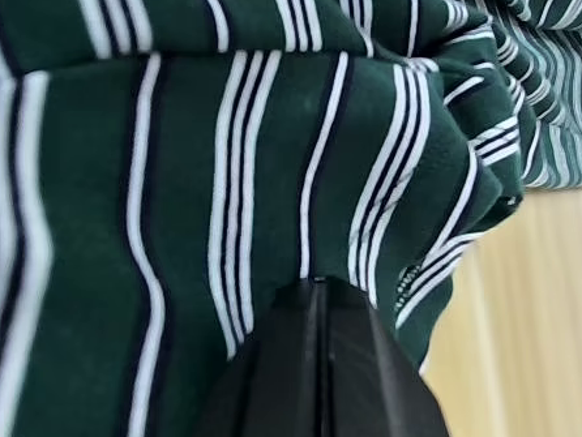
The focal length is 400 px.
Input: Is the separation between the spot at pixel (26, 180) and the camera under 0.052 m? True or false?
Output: false
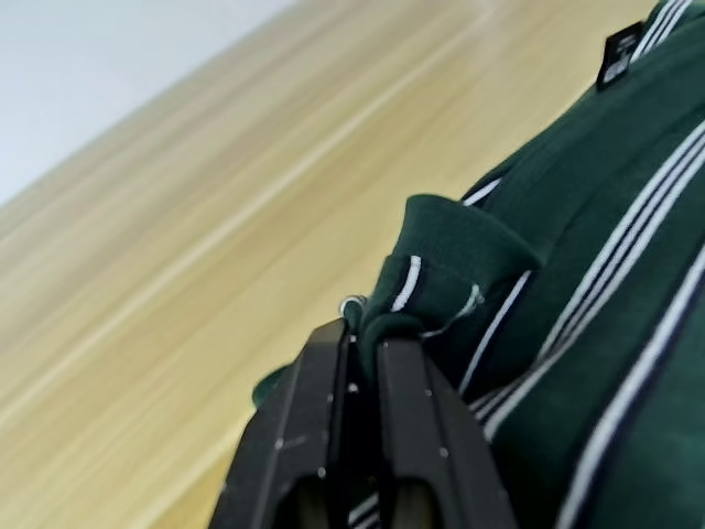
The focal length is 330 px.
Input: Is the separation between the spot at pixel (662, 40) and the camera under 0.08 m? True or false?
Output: false
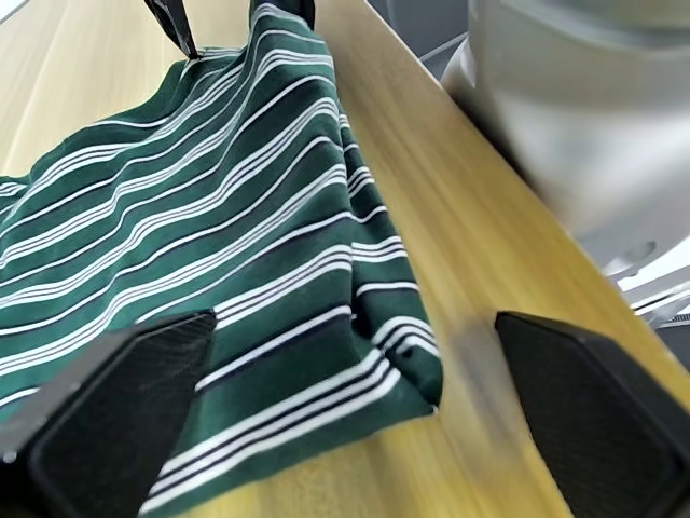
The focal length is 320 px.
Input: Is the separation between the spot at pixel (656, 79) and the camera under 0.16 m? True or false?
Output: true
